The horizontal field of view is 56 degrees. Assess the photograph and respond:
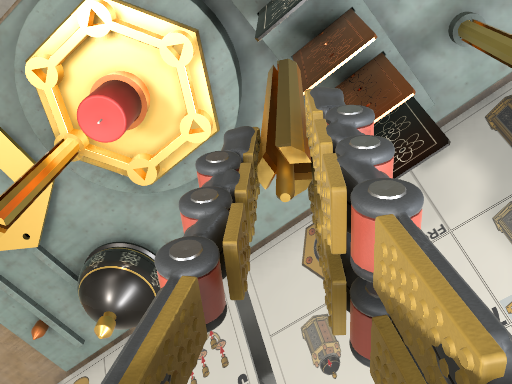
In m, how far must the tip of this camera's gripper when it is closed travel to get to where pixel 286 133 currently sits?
0.01

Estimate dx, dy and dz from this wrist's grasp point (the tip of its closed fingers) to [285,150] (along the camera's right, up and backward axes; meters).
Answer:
(0.000, 0.006, 0.008)

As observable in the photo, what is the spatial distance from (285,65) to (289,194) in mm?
133

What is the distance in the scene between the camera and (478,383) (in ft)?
0.21

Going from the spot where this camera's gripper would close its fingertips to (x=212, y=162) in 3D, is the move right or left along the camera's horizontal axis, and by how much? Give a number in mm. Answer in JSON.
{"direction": "left", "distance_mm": 24}

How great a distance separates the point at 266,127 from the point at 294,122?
1.2 centimetres

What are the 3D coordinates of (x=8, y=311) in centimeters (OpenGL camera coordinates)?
(-30.0, -14.5, -58.4)

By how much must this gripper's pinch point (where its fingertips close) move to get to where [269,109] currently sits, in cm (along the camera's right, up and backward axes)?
(-0.4, 2.7, -3.6)

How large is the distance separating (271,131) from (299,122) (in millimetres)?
11

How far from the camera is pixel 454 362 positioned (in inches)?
2.74

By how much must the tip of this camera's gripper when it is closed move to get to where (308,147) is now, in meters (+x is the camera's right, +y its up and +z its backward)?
(0.009, 0.008, -0.006)

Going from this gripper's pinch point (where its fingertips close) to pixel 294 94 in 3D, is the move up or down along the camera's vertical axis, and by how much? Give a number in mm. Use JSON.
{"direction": "up", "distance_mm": 35}

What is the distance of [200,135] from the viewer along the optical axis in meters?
0.41

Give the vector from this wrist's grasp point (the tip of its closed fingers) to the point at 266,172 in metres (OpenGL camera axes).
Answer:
(-0.006, -0.002, 0.004)

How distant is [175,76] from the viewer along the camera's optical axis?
1.322ft

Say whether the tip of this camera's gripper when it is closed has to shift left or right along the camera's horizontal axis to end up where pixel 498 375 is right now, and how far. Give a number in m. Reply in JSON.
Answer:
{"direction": "right", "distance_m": 0.022}

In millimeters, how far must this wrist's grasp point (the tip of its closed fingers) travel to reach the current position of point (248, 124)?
297

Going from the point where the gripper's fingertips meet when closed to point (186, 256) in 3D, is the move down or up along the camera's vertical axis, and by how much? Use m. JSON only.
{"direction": "down", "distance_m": 0.023}

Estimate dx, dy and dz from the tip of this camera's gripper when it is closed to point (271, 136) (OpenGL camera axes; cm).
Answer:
(-0.4, 1.3, -1.4)

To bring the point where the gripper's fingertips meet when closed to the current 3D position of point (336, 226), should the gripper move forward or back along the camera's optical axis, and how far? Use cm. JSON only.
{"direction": "back", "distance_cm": 5.8}
